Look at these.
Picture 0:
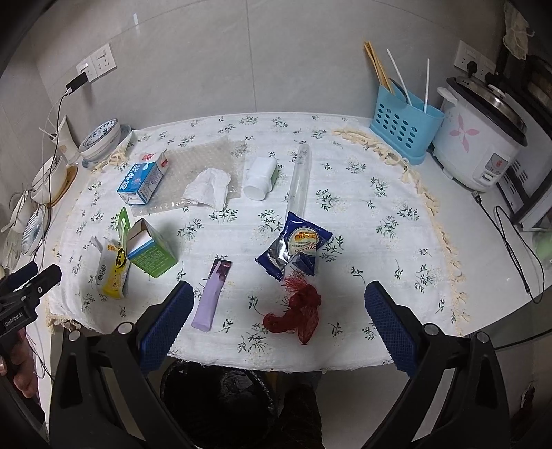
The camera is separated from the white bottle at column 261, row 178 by 0.324 m.
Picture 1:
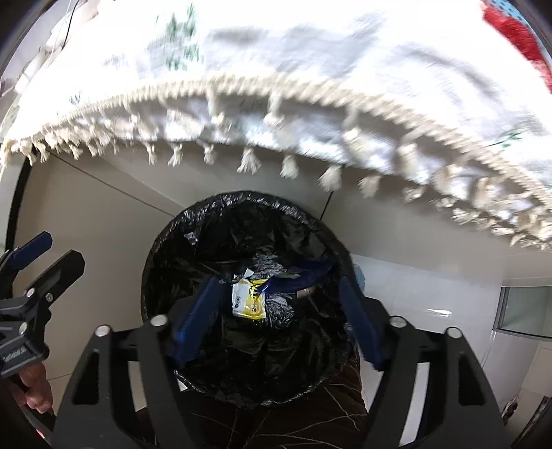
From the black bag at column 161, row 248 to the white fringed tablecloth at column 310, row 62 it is 0.269 m.
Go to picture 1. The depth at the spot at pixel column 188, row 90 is 0.074 m.
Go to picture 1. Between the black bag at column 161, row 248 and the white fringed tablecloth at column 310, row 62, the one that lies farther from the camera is the black bag.
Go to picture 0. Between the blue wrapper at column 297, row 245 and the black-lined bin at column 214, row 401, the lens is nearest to the blue wrapper.
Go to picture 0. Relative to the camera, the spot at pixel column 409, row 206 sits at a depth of 0.335 m.
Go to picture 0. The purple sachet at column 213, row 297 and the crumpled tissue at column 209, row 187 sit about 0.175 m from each other.
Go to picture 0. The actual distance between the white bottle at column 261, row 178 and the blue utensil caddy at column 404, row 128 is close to 0.324 m.
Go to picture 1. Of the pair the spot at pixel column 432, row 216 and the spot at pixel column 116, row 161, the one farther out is the spot at pixel column 116, row 161.
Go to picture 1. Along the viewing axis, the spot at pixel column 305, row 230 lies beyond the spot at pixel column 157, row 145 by 0.100 m.
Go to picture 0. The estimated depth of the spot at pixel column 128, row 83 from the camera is 0.379 m.
